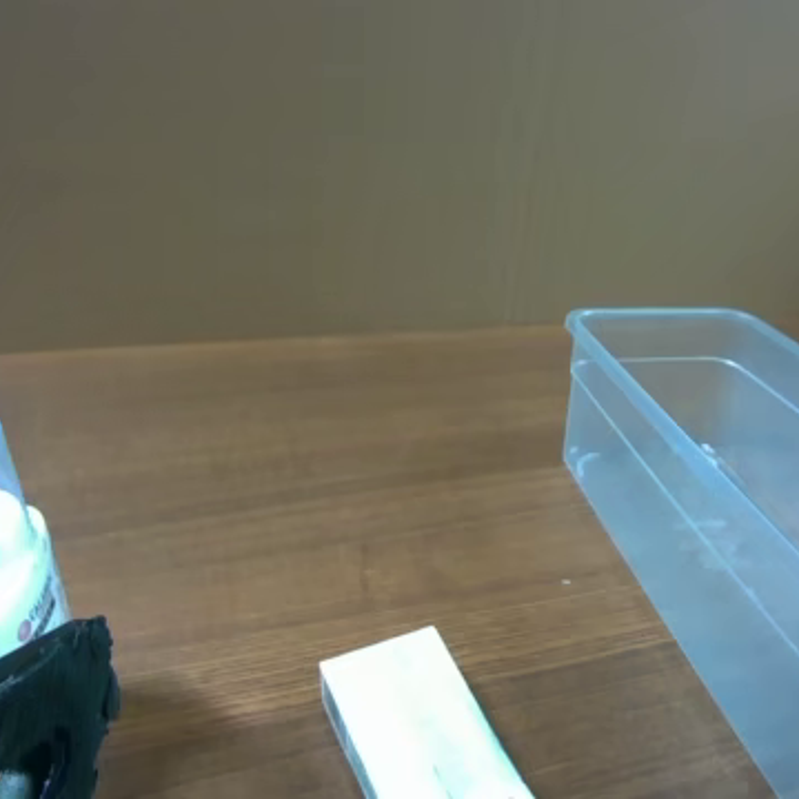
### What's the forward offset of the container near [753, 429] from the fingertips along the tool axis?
Roughly 335mm

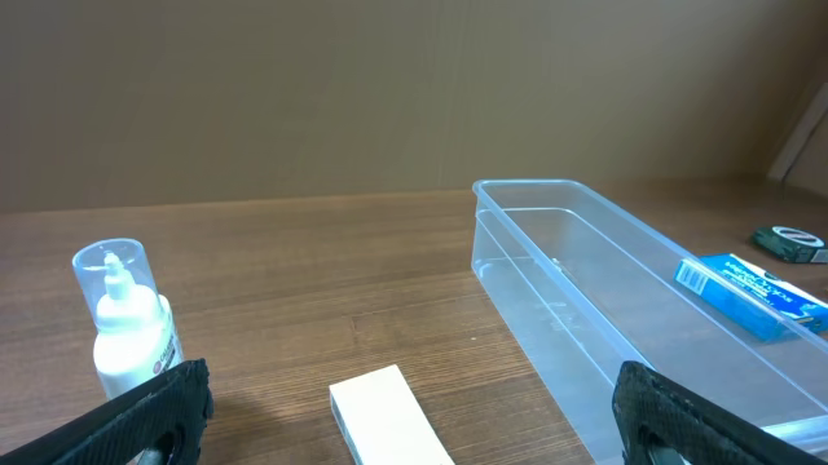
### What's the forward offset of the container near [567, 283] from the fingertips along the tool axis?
Roughly 171mm

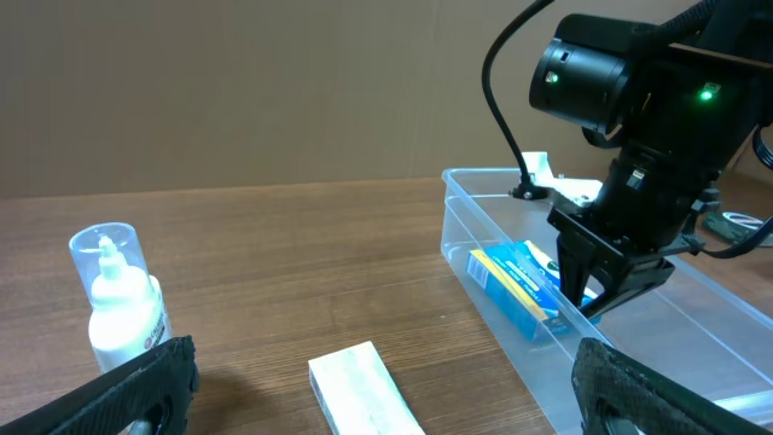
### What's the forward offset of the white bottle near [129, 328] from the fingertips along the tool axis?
Roughly 90mm

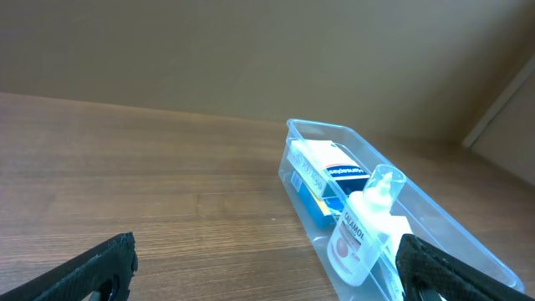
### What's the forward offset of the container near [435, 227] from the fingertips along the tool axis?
Roughly 175mm

